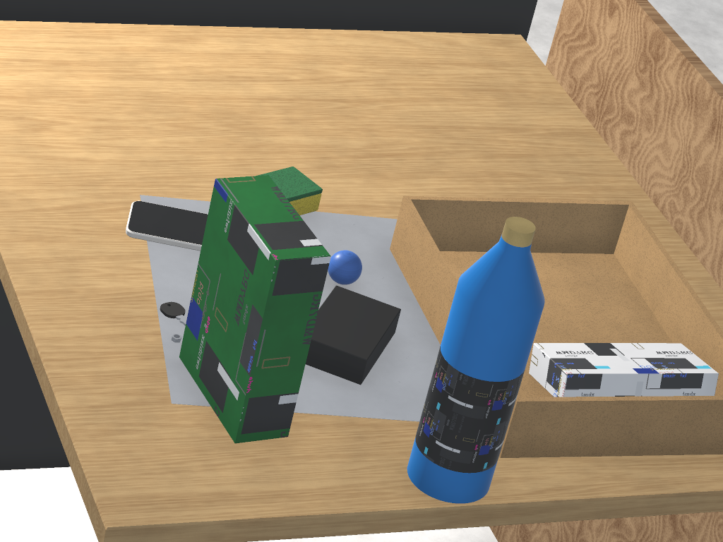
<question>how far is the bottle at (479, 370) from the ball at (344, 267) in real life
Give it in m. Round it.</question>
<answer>Straight line: 0.4 metres.</answer>
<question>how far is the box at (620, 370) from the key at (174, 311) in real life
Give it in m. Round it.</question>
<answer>Straight line: 0.5 metres.</answer>
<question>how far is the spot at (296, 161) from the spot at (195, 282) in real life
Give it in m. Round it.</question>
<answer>Straight line: 0.5 metres.</answer>
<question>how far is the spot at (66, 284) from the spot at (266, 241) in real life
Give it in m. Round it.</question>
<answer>Straight line: 0.4 metres.</answer>
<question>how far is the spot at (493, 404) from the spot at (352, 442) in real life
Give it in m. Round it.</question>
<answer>Straight line: 0.2 metres.</answer>
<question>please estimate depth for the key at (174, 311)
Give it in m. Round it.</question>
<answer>2.6 metres from the camera.</answer>
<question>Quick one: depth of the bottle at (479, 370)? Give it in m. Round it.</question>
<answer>The depth is 2.3 metres.</answer>
